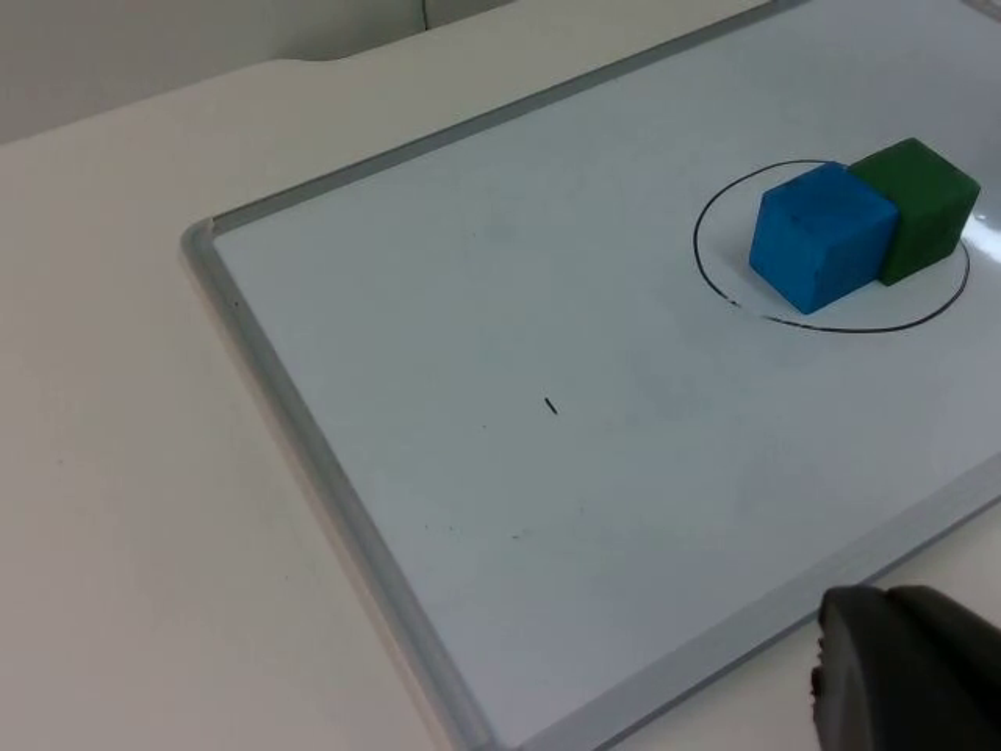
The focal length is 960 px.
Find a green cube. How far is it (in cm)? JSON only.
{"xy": [926, 204], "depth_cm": 49.0}
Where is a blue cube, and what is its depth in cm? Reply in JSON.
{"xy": [818, 237], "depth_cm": 47.9}
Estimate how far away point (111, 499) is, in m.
0.465
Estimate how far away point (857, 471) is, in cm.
44.8
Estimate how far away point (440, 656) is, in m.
0.402
